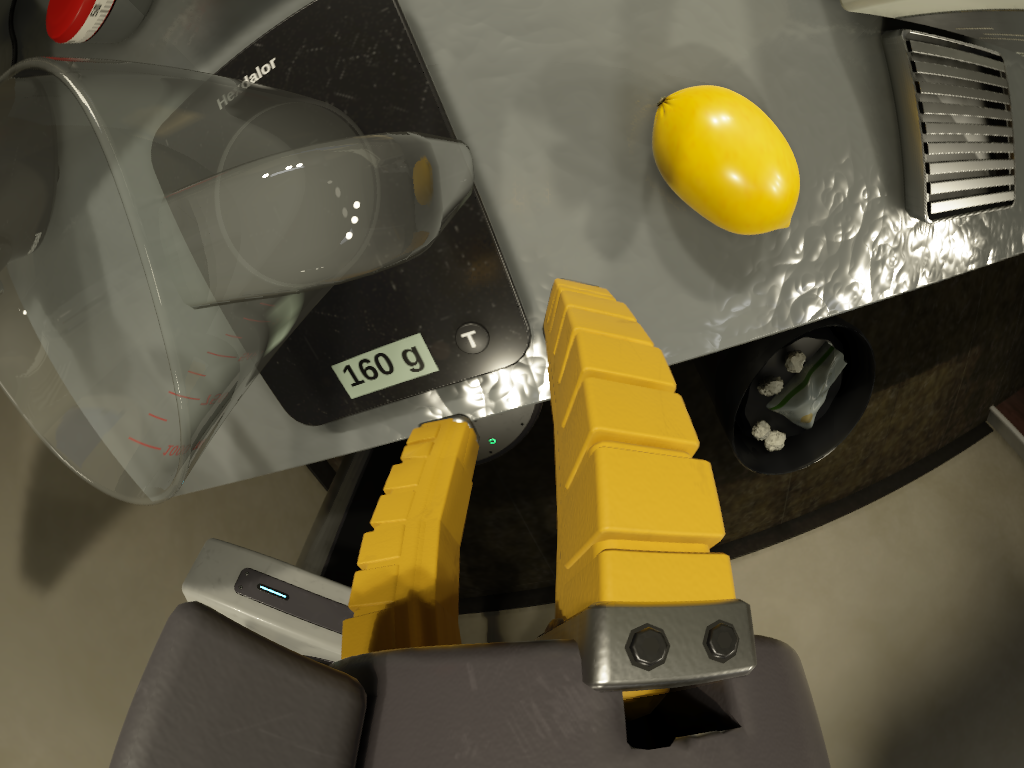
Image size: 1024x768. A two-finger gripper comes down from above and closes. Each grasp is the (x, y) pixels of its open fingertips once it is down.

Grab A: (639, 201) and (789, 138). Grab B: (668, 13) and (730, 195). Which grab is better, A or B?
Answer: A

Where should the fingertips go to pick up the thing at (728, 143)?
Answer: [[686, 65], [742, 248]]

